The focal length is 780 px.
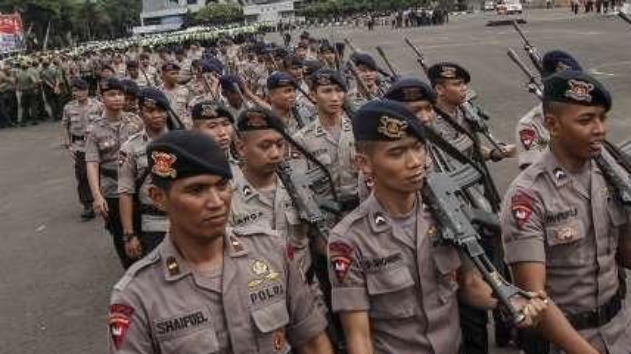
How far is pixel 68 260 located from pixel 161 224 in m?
3.68

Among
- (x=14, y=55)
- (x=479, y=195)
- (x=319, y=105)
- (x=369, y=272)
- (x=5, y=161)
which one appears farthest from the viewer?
(x=14, y=55)

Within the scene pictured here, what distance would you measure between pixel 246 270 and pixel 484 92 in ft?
50.2

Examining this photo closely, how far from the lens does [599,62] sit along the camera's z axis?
1939 centimetres

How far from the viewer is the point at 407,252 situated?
2744 mm

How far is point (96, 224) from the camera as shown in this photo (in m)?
9.92

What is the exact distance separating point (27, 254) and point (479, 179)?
22.7ft

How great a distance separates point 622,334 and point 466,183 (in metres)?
0.84

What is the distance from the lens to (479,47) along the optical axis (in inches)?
1186

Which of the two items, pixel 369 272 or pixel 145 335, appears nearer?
pixel 145 335

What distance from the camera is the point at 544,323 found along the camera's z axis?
266 centimetres

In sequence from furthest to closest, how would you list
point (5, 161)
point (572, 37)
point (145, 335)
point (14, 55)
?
point (14, 55) > point (572, 37) > point (5, 161) > point (145, 335)

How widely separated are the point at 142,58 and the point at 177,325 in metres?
18.8

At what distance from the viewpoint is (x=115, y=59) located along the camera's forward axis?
74.6 feet

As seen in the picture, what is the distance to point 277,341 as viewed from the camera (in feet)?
8.06

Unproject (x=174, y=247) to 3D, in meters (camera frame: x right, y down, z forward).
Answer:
(-0.43, 0.22, 2.42)

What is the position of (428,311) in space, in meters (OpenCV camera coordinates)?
(0.40, 0.48, 2.73)

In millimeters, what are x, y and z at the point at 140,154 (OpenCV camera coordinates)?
(-1232, -162, 5603)

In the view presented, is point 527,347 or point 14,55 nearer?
point 527,347

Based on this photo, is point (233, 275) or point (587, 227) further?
point (587, 227)

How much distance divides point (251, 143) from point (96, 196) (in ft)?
9.52

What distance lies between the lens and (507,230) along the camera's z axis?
2.88 meters

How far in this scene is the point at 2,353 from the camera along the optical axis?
6222 millimetres
